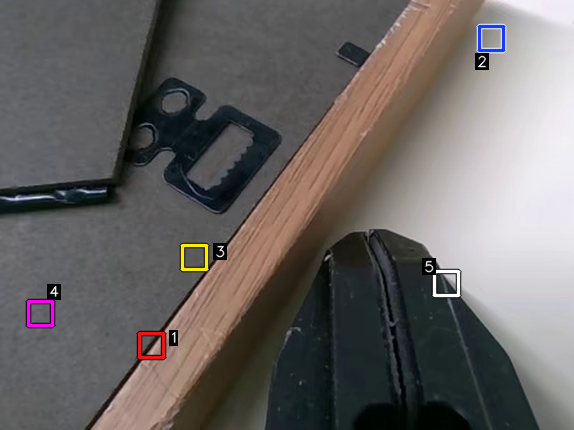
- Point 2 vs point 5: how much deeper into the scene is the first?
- Seen from the camera, point 2 lies further off than point 5 by about 5.4cm.
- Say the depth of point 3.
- From where the picture was taken, point 3 is about 8.9cm away.
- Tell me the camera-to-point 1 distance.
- Seen from the camera, point 1 lies at a depth of 8.3cm.
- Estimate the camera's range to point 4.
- From the viewpoint of this photo, point 4 is 9.1cm away.
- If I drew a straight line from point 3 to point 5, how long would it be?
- Straight-line distance, point 3 to point 5: 4.2cm.
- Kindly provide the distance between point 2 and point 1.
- The Euclidean distance from point 2 to point 1 measures 11.0cm.
